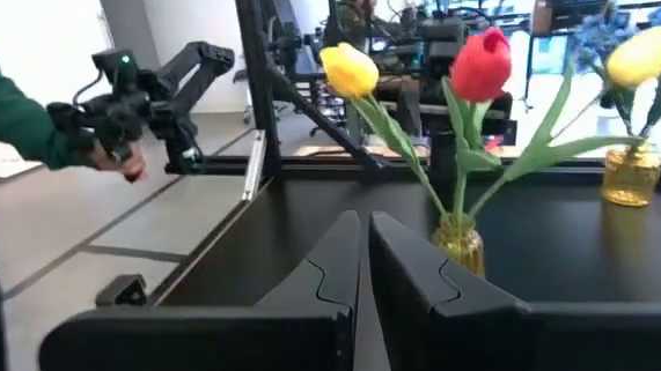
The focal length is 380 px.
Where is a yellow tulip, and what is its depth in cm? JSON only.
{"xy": [351, 69], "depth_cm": 28.1}
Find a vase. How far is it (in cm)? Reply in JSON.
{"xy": [631, 163], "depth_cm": 59.1}
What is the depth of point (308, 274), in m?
0.068
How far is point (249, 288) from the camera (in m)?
0.529
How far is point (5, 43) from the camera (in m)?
2.799
